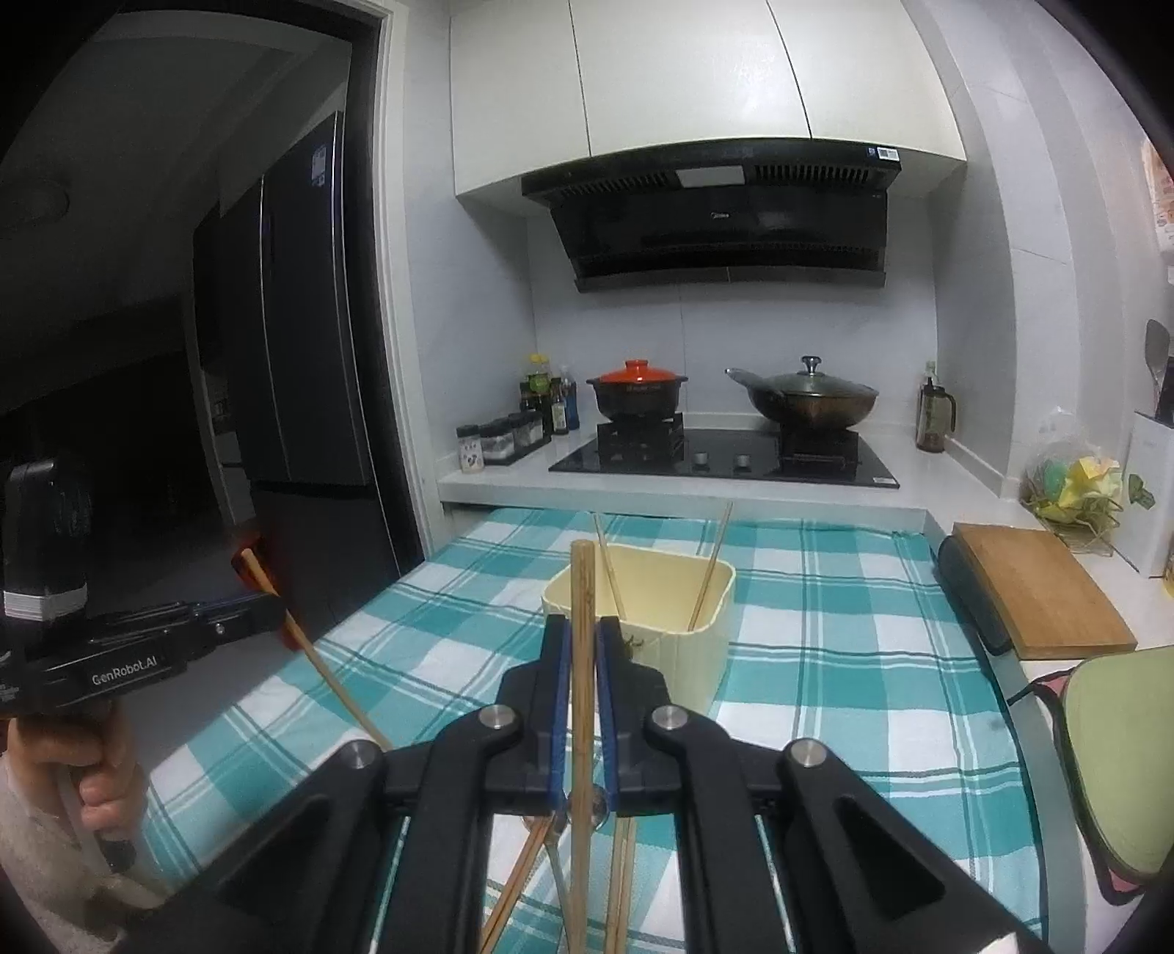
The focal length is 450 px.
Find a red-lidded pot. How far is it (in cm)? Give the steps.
Pixel: (633, 392)
Edge pixels: (595, 391), (680, 387)
Size in pixels = √((680 - 595)² + (391 - 387)²) = 85 px
Physical size ≈ 20.4 cm
Depth = focal length · physical size / size in pixels = 450 · 20.4 / 85 = 108.0 cm
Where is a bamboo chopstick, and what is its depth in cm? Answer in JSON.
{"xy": [711, 568], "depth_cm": 43.0}
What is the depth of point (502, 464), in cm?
109.8
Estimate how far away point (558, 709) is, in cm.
8.3
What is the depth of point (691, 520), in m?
0.810
